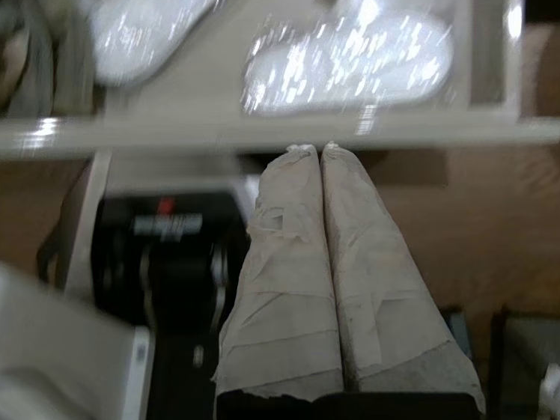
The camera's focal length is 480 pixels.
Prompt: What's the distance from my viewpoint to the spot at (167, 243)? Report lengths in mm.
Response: 912mm.

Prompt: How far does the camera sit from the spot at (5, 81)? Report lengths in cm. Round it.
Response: 67cm.

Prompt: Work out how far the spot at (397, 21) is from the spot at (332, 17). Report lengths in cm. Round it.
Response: 9cm.

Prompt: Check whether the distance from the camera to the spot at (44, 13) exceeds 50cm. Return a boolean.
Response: True

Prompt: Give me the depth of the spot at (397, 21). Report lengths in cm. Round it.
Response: 61cm.

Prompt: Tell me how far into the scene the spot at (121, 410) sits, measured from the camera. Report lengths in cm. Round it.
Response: 50cm.

